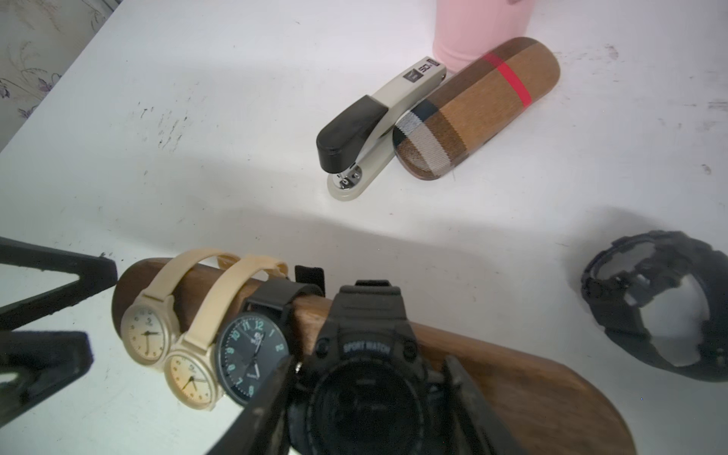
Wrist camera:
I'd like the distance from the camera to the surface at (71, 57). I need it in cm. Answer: Estimated at 46.2 cm.
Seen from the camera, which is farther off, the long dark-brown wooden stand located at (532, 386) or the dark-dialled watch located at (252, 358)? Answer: I think the dark-dialled watch.
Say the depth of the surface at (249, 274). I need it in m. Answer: Looks like 0.137 m.
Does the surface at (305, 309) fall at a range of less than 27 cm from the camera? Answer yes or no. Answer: yes
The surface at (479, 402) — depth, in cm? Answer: Estimated at 6.7 cm.
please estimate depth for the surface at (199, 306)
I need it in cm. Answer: The depth is 13.2 cm.
